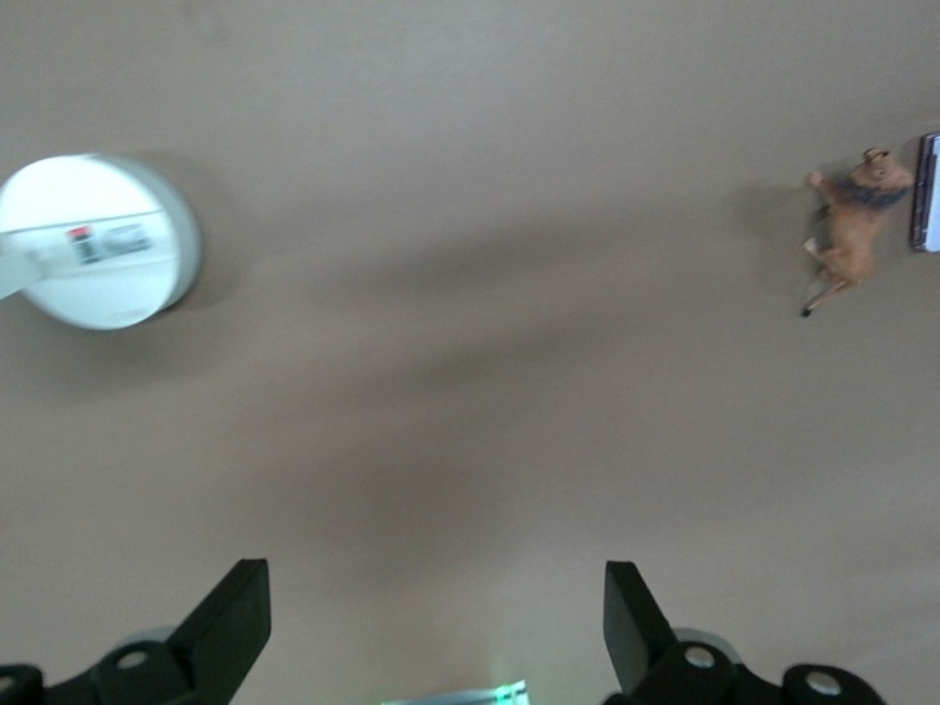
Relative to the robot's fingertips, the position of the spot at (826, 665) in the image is lower.
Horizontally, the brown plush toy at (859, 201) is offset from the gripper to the right.
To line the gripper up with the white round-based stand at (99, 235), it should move 9.9 inches to the left and 5.0 inches up.
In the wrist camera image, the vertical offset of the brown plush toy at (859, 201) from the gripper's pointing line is 5.8 inches up.
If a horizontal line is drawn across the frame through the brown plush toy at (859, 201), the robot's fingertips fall below it.
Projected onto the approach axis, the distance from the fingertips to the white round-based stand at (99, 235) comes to 9.4 inches.
